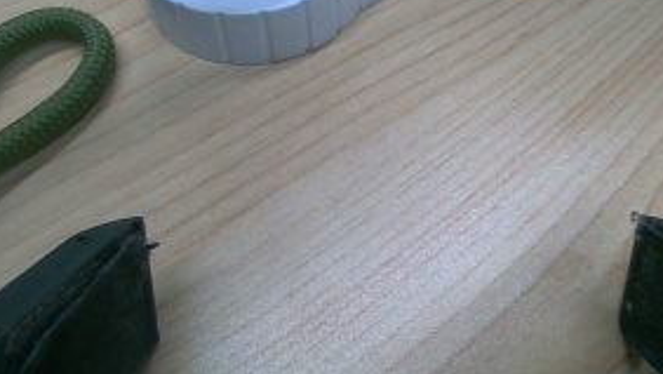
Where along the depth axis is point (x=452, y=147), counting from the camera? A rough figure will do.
12 centimeters.
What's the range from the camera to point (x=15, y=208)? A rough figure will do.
11 centimeters.
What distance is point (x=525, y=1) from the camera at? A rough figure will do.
14 centimeters.
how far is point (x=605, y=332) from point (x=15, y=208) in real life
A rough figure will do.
12 centimeters.
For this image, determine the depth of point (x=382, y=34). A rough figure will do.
14 centimeters.
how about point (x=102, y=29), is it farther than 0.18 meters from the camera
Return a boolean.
False
